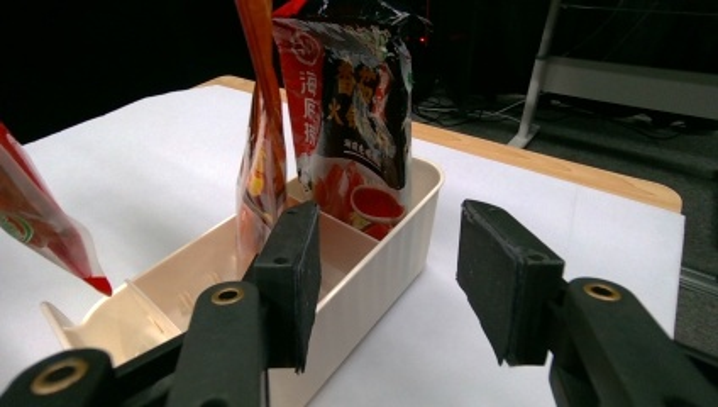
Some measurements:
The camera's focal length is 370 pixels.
how far away is pixel (302, 389) from the camera in this shot
1. 41.7 cm
2. 21.1 cm
3. 10.6 cm
4. 5.4 cm
2
Could you estimate how far pixel (519, 382) is from the camera?
1. 15.3 cm
2. 6.3 cm
3. 9.9 cm
4. 23.9 cm
4
What's the camera's distance to pixel (26, 324)?
1. 29.4 cm
2. 41.7 cm
3. 59.1 cm
1
